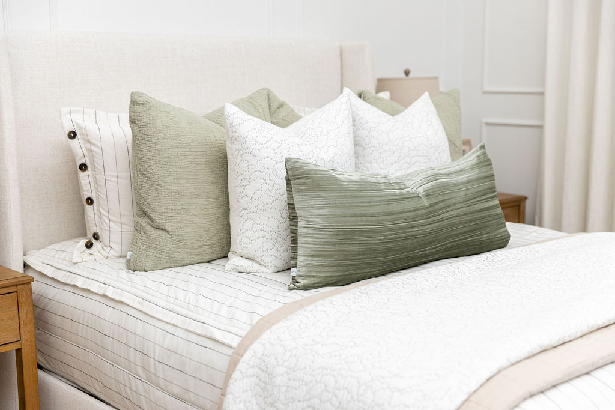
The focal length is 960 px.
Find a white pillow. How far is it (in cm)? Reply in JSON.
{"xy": [270, 177], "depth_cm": 318.1}
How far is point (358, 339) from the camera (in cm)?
255.0
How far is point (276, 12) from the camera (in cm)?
448.4
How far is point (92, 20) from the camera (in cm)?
382.6
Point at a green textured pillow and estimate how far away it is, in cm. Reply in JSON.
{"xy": [389, 220], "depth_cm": 307.1}
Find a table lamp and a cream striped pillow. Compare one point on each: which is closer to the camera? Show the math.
Table lamp: pixel (408, 87), depth ≈ 471.6 cm
Cream striped pillow: pixel (101, 179), depth ≈ 343.7 cm
Compare the depths: 343.7 < 471.6
Answer: cream striped pillow
